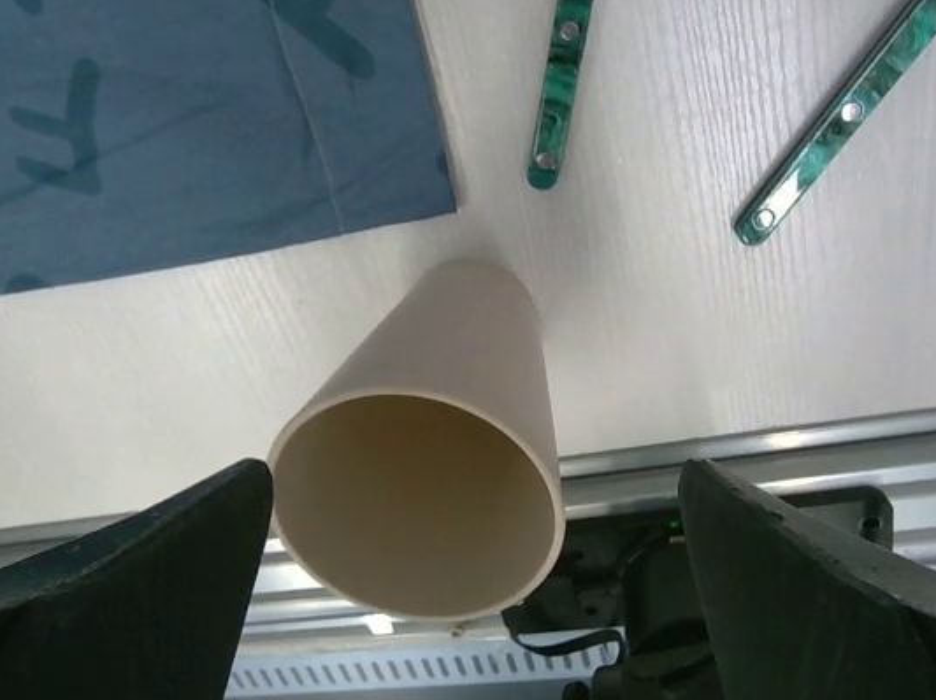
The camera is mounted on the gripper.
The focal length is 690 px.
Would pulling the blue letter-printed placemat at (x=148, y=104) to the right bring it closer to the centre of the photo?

yes

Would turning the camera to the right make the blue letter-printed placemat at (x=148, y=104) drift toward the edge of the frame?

yes

